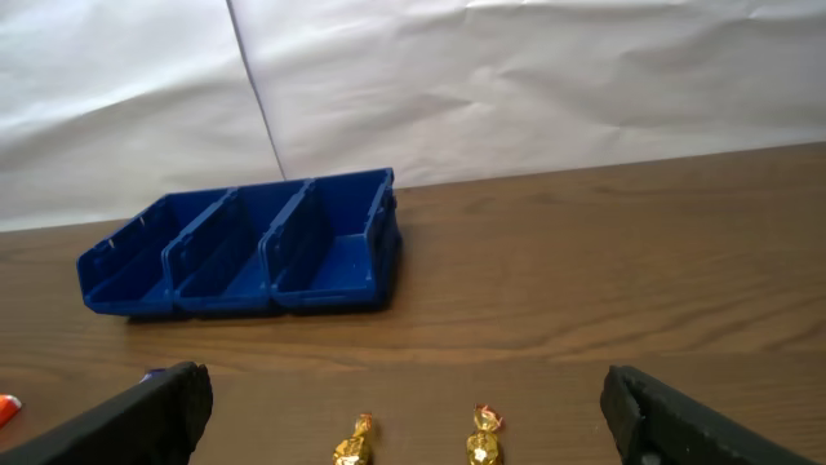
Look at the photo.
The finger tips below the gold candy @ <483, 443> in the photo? No.
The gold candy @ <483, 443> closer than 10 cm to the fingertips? No.
